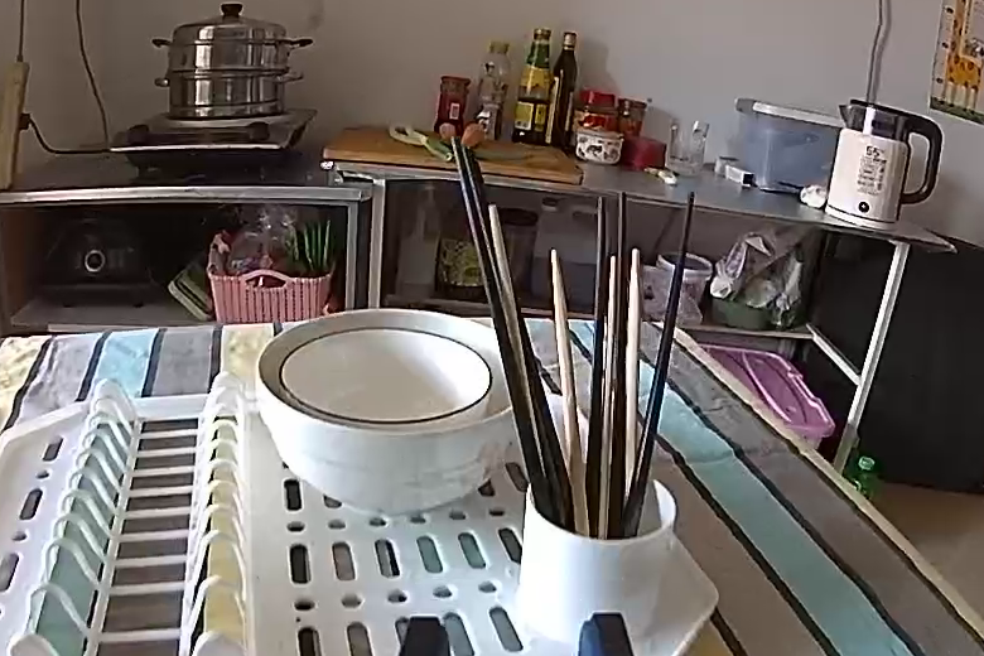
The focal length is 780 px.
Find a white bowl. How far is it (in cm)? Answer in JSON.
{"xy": [334, 376], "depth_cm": 41.0}
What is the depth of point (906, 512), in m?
1.683
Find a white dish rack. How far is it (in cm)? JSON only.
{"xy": [139, 575], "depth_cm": 32.7}
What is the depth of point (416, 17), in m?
1.375
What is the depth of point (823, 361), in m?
1.548
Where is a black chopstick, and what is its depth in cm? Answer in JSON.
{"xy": [630, 507], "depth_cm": 31.3}
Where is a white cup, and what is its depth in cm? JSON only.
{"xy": [573, 575], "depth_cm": 30.4}
